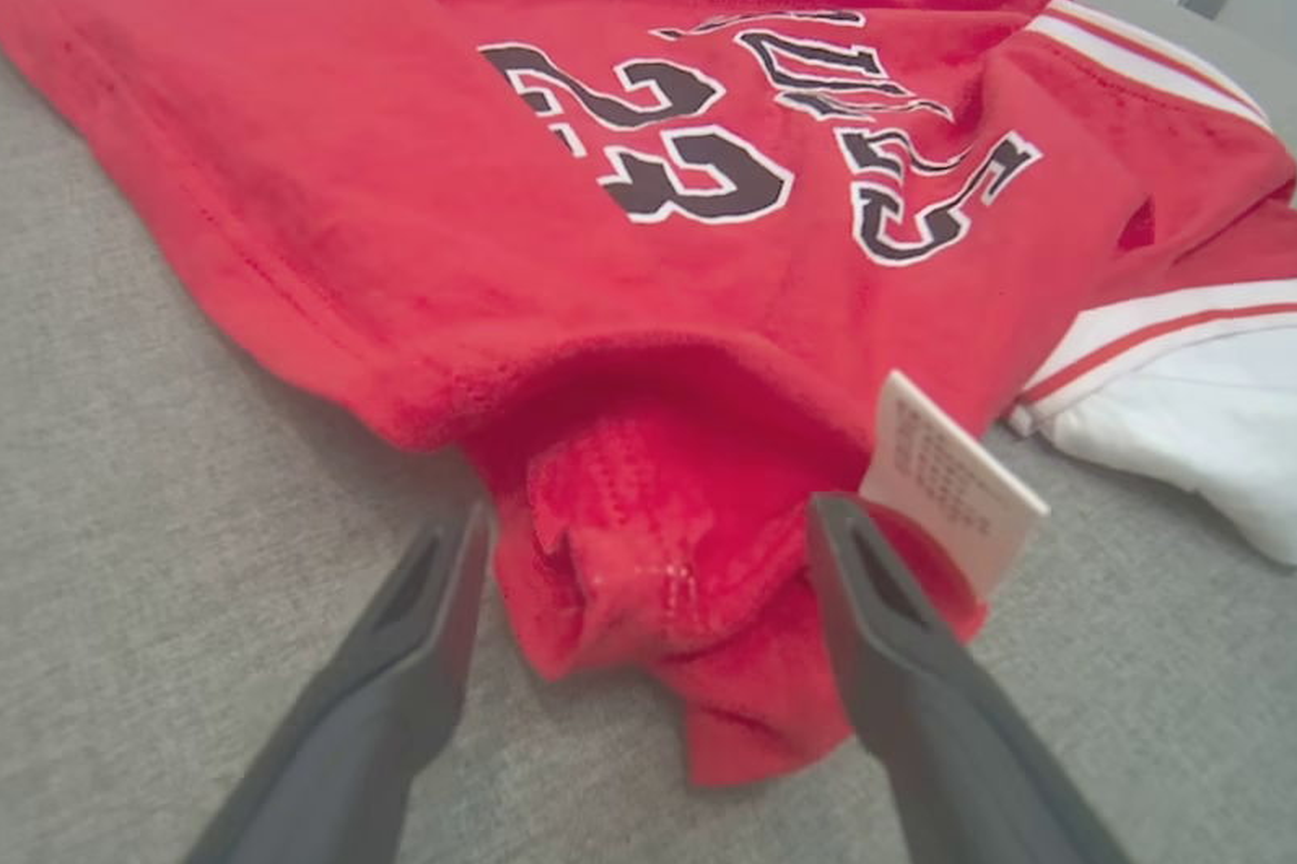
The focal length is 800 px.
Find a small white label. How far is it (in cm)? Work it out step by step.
Location: (956, 485)
Endpoints: (877, 431), (1017, 557)
Apparent size = sqrt((1017 - 877)^2 + (557 - 431)^2) = 188 px
True size ≈ 2.4 cm
Distance = focal length * true size / apparent size = 800 * 2.4 / 188 = 10.2 cm
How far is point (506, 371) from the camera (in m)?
0.109
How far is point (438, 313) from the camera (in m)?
0.131
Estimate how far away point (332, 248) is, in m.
0.142
